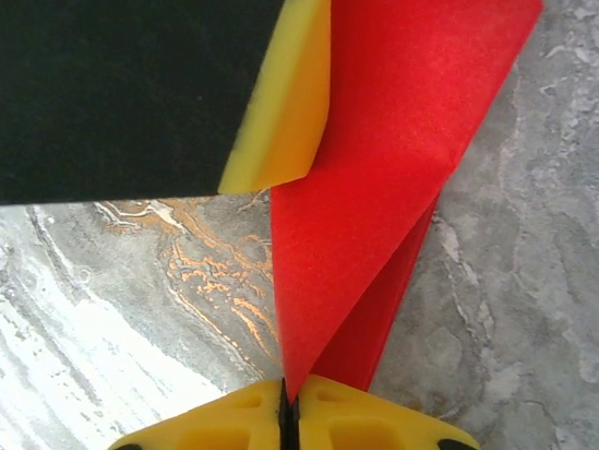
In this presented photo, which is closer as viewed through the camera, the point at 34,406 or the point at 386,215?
the point at 386,215

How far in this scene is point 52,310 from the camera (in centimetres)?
10.8

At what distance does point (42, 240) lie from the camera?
0.357ft

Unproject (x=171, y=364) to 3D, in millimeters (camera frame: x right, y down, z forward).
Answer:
(-31, 34, 103)

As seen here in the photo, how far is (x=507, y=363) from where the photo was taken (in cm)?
9.0

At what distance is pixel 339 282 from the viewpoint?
0.089m

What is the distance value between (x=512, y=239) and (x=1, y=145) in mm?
90

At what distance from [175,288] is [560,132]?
0.300ft

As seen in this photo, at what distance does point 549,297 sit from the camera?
0.089 m

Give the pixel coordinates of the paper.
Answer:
(392,158)

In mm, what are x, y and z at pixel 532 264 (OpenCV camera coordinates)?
(48, 8, 90)

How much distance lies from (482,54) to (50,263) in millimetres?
113

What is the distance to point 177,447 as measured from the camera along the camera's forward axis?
0.204 feet

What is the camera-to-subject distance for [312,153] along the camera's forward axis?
0.087m

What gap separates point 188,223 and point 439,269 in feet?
0.192

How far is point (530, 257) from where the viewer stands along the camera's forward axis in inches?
3.53
